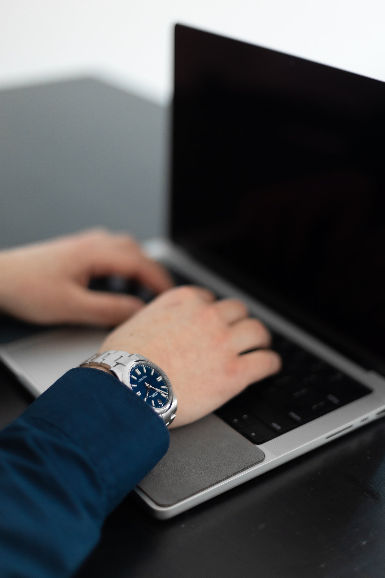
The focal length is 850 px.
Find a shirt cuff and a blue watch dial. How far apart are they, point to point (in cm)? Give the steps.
Shirt cuff: pixel (104, 426), depth ≈ 55.1 cm
Blue watch dial: pixel (149, 385), depth ≈ 59.2 cm
Gap in the image plane ≈ 3.5 cm
Depth gap = 59.2 − 55.1 = 4.1 cm
Straight-line distance = √(gap in the image plane² + depth gap²) = √(3.5² + 4.1²) = 5.4 cm
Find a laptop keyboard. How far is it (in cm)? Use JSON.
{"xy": [277, 390], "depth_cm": 65.7}
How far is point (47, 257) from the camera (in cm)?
76.2
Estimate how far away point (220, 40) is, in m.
0.730
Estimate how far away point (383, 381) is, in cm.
66.9
